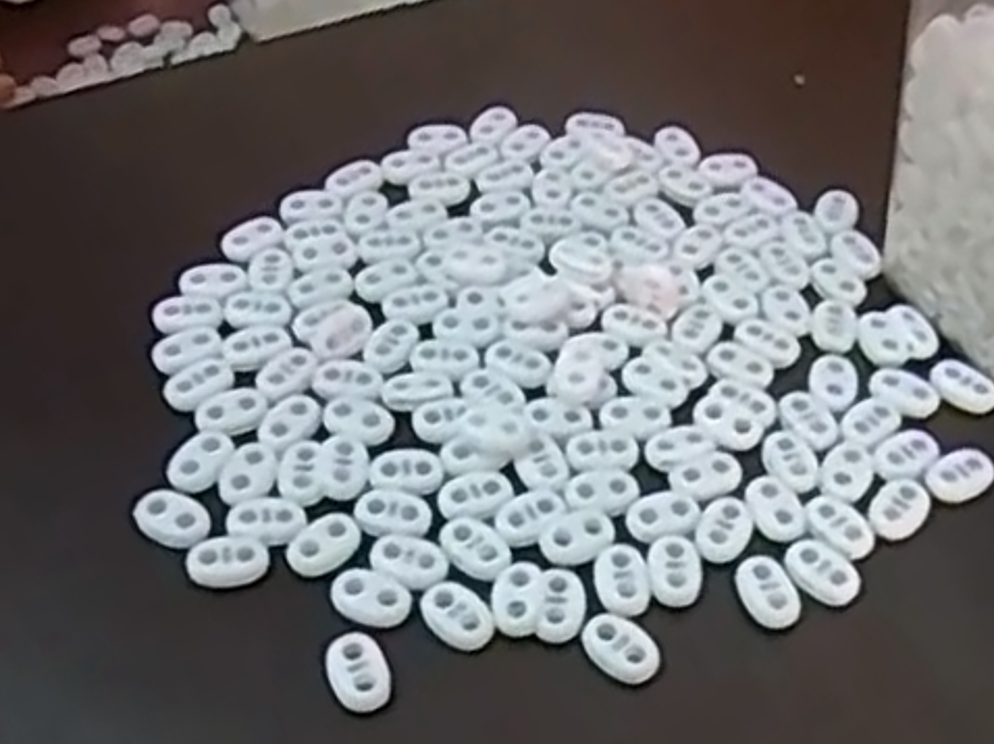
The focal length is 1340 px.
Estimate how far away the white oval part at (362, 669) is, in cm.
35.8
